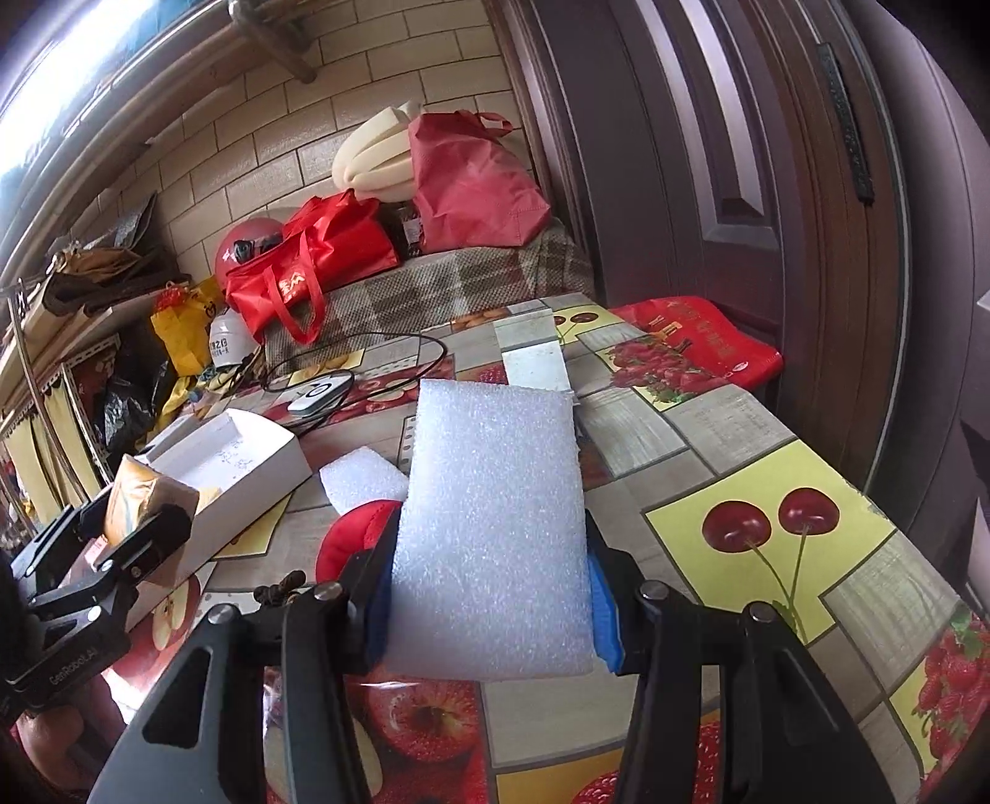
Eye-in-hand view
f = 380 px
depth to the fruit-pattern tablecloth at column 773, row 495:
7 inches
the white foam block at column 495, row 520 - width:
2 inches
